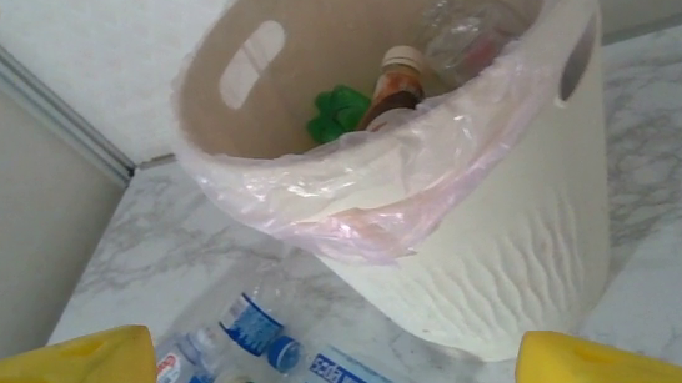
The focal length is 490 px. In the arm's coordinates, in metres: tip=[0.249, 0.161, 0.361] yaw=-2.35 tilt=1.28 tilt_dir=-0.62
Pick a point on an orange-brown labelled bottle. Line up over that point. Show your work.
Orange-brown labelled bottle: at (390, 92)
Going straight down, the gripper lands: below the picture
Offset right in the picture ~ -0.021 m
Offset up in the picture ~ 0.249 m
Picture right, in the arm's axes = (cos(yaw), sin(yaw)) = (cos(-2.35), sin(-2.35)) = (-0.703, -0.711)
Picture up, in the arm's axes = (-sin(yaw), cos(yaw)) = (0.711, -0.703)
Move = offset right * picture right + offset up * picture up = -0.021 * (-0.703, -0.711) + 0.249 * (0.711, -0.703) = (0.192, -0.160) m
New position = tip + move = (0.249, 0.161) + (0.192, -0.160) = (0.441, 0.001) m
Distance to move = sqrt(0.192**2 + (-0.160)**2) = 0.250 m
Already lined up (within 0.02 m)? 0.250 >= 0.02, so no
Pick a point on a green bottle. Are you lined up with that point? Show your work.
Green bottle: at (340, 111)
Going straight down, the gripper lands: below the picture
Offset right in the picture ~ -0.076 m
Offset up in the picture ~ 0.293 m
Picture right, in the arm's axes = (cos(yaw), sin(yaw)) = (cos(-2.35), sin(-2.35)) = (-0.703, -0.711)
Picture up, in the arm's axes = (-sin(yaw), cos(yaw)) = (0.711, -0.703)
Move = offset right * picture right + offset up * picture up = -0.076 * (-0.703, -0.711) + 0.293 * (0.711, -0.703) = (0.262, -0.152) m
New position = tip + move = (0.249, 0.161) + (0.262, -0.152) = (0.511, 0.009) m
Distance to move = sqrt(0.262**2 + (-0.152)**2) = 0.303 m
Lined up (within 0.02 m)? 0.303 >= 0.02, so no
